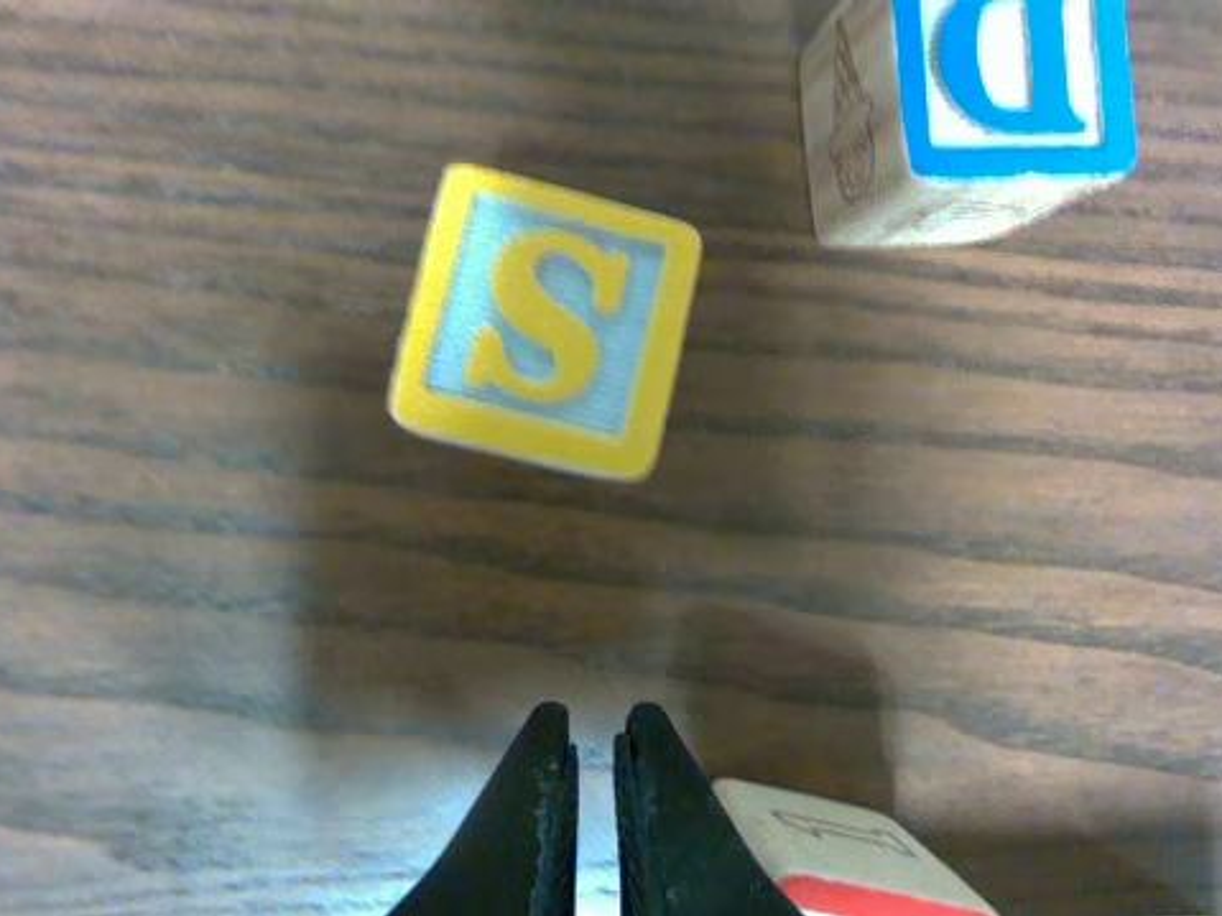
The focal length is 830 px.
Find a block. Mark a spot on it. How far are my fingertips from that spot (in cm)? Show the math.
Where the fingertips would meet: pixel (581, 753), depth ≈ 9.5 cm
Block: pixel (559, 271), depth ≈ 9.2 cm
Forward = object depth - fingertip depth = 9.2 - 9.5 = -0.3 cm
Right of the fingertips ≈ -0.2 cm
Down from the fingertips ≈ -5.5 cm
Distance = √(forward² + right² + down²) = √((-0.3)² + (-0.2)² + (-5.5)²) = 5.5 cm
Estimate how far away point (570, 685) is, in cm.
12.1
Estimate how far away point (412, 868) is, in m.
0.118
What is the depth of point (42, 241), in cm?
11.4
